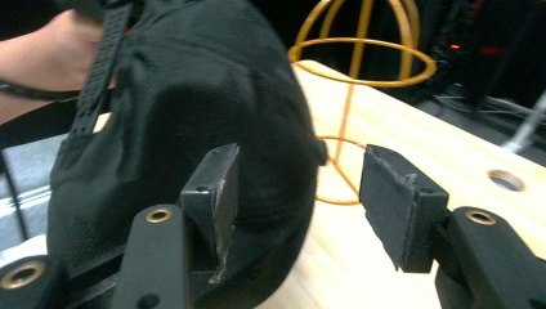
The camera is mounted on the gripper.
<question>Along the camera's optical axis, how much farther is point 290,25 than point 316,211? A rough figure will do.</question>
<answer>1075 millimeters.</answer>
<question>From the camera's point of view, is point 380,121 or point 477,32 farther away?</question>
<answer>Point 477,32.</answer>
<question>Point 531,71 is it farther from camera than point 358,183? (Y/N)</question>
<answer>Y.</answer>
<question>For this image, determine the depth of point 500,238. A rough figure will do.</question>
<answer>57 millimeters.</answer>
